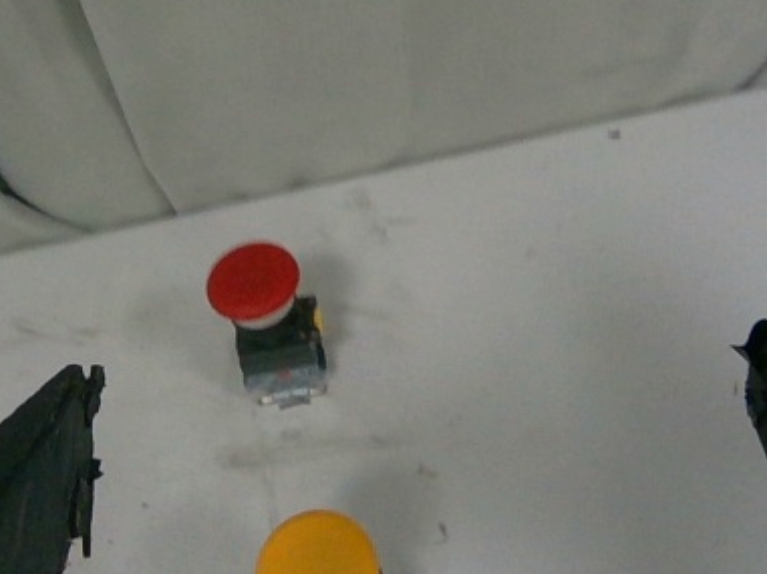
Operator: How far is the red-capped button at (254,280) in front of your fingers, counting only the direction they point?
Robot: approx. 0.183 metres
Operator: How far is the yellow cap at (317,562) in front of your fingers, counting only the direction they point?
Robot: approx. 0.076 metres
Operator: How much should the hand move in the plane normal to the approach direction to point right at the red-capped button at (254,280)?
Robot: 0.037 metres left / 0.122 metres down
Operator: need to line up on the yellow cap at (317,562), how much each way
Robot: 0.011 metres left / 0.148 metres down
